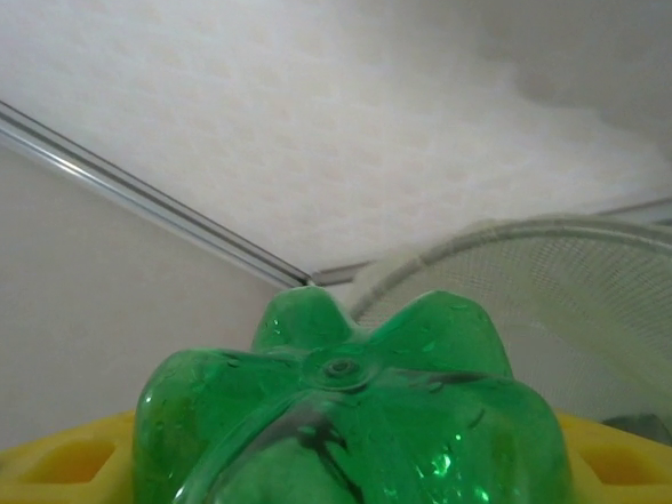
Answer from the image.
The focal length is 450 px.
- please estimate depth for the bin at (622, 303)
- 0.202 m
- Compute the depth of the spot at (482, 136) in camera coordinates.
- 0.422 m
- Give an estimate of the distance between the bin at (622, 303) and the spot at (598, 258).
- 0.036 m
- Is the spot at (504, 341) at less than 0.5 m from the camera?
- Yes
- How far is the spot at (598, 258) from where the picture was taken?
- 0.184 m
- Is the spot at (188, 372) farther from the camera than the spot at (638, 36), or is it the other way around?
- The spot at (638, 36)
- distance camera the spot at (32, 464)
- 0.066 m
